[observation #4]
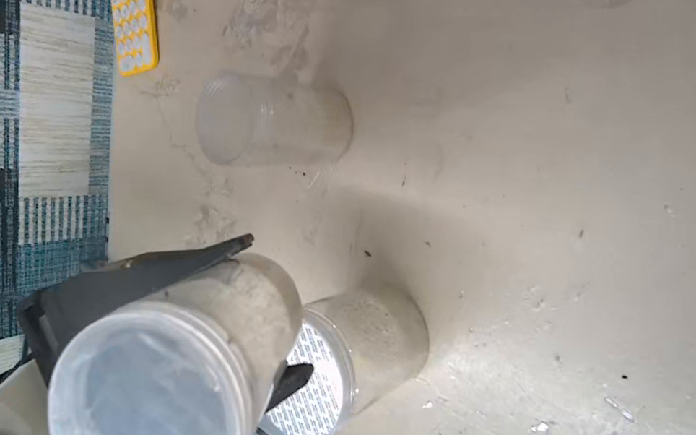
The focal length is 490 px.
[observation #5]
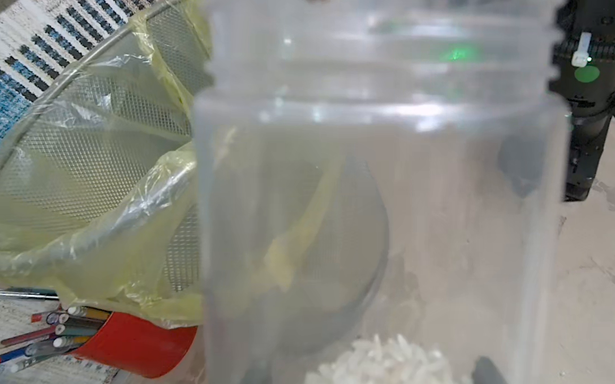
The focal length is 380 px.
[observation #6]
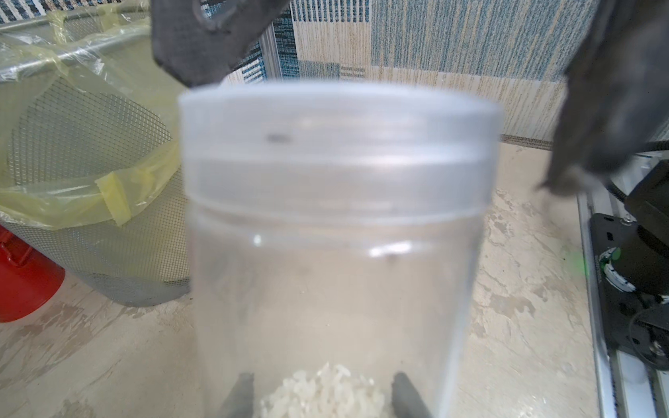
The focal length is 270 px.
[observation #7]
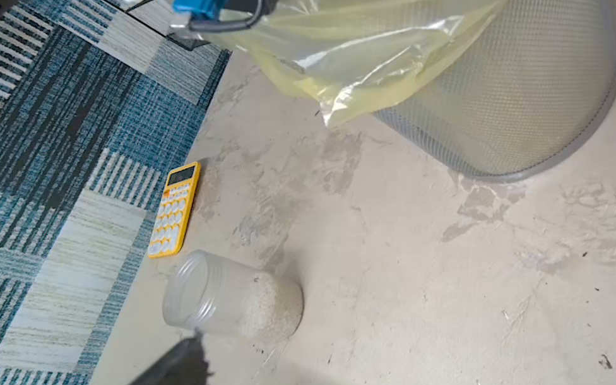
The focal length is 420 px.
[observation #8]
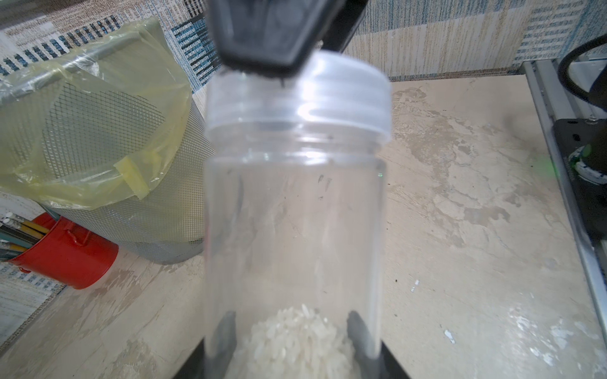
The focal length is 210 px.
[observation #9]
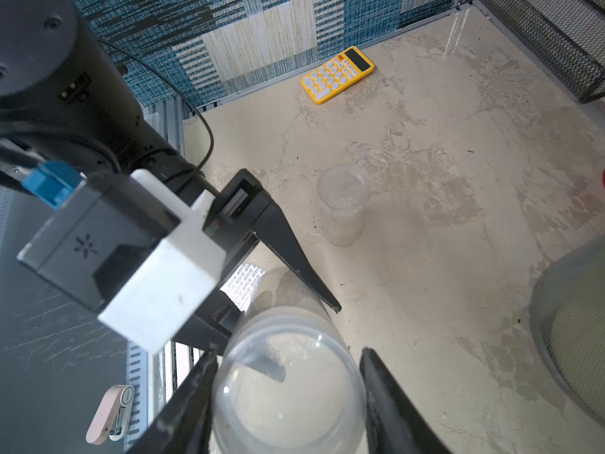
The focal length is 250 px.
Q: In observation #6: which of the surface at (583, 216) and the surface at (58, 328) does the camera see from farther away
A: The surface at (583, 216) is deeper.
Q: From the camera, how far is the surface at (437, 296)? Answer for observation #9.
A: I'd estimate 37.6 cm.
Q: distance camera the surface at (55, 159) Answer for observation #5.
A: I'd estimate 41.2 cm.
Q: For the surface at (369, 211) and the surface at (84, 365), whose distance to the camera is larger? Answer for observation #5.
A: The surface at (84, 365), it's more distant.
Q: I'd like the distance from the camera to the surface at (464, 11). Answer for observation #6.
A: Roughly 50.8 cm from the viewpoint.
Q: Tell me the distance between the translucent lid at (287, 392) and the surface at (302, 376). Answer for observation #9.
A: Roughly 0.7 cm.
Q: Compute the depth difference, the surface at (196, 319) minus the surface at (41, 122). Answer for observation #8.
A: 12.3 cm more distance.
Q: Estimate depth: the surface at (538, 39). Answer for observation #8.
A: Maybe 42.7 cm.
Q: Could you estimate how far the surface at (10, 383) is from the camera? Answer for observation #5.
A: Roughly 52.8 cm from the viewpoint.
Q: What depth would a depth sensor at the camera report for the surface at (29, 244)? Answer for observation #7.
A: Looks like 79.7 cm.
